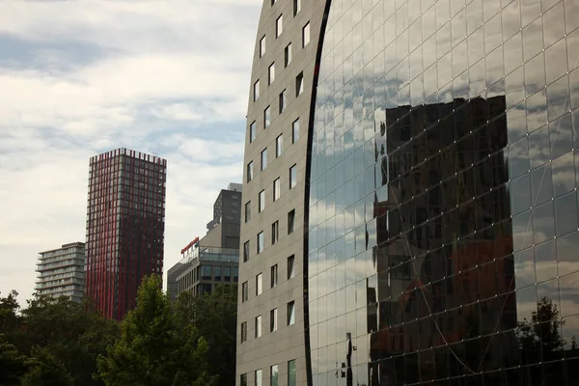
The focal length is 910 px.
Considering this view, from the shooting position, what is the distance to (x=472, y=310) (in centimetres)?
3828

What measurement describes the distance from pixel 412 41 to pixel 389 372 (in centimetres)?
1665

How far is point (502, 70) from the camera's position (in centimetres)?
3747

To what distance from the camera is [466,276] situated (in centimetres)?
3891

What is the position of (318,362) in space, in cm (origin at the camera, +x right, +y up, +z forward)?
(179, -1028, 5519)

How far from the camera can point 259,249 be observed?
6825cm

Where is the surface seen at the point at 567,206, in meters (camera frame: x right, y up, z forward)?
(10.06, -0.47, 32.88)

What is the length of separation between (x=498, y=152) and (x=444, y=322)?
27.1 ft

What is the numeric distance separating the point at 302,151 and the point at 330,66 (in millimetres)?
6493

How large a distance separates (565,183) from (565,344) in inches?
228

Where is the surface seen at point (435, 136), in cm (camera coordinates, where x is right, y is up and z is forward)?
(682, 263, 4241)

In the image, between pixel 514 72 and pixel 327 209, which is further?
pixel 327 209

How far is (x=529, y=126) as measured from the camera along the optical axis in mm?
35438

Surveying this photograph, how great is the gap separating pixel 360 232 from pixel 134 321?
59.4 feet

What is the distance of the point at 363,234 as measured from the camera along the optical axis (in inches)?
1975

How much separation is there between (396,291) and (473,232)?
7987mm

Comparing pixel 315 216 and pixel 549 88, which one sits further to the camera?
pixel 315 216

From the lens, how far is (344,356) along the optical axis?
51.3 m

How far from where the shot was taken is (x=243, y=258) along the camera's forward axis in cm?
7150

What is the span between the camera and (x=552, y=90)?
1344 inches

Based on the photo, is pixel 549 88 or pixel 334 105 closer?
pixel 549 88
